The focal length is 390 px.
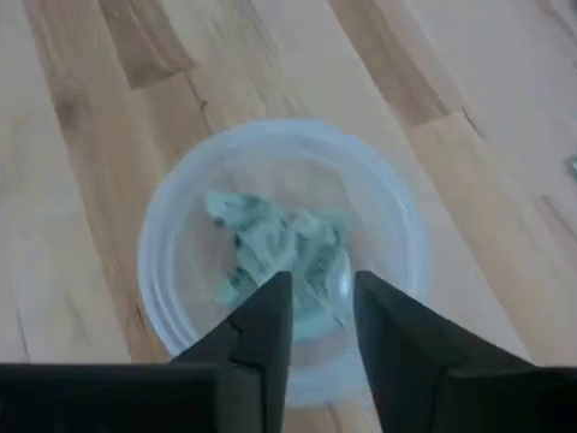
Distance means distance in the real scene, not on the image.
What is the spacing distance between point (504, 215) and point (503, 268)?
29mm

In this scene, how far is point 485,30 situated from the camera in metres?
0.238

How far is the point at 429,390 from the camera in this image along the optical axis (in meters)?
0.062

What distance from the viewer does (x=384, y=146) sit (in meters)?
0.215

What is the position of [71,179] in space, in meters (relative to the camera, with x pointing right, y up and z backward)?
(-0.116, 0.020, -0.206)

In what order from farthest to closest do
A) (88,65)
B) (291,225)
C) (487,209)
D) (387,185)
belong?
(88,65), (487,209), (291,225), (387,185)

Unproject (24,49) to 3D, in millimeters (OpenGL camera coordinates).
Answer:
(-157, 99, -228)

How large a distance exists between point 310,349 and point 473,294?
8.6cm

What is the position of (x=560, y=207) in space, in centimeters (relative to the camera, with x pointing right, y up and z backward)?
(14.6, 0.5, -20.7)

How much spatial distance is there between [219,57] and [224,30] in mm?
19

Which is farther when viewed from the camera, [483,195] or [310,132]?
[483,195]

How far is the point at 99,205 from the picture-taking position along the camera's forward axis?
0.664 feet

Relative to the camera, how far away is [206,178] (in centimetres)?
15.9

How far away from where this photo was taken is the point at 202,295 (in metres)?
0.190

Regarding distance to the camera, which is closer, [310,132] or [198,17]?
[310,132]

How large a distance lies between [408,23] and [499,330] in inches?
7.23

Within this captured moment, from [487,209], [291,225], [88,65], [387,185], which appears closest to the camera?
[387,185]

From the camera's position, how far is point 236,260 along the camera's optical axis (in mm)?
183

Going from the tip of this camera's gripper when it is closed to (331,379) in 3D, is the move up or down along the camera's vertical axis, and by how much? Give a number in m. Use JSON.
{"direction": "down", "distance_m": 0.036}

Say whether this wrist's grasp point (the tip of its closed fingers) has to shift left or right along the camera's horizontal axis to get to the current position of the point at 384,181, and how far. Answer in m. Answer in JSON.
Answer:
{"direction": "right", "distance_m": 0.027}

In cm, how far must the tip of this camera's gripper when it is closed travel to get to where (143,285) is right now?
6.8

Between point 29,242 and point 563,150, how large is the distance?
0.954 feet

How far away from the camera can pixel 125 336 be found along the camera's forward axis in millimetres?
184

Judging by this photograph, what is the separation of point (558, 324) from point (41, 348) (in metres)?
0.251

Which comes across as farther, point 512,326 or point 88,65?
point 88,65

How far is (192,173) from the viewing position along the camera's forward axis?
0.153 metres

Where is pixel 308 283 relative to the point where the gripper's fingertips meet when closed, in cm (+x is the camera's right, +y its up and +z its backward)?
(-0.1, -1.1, -6.5)
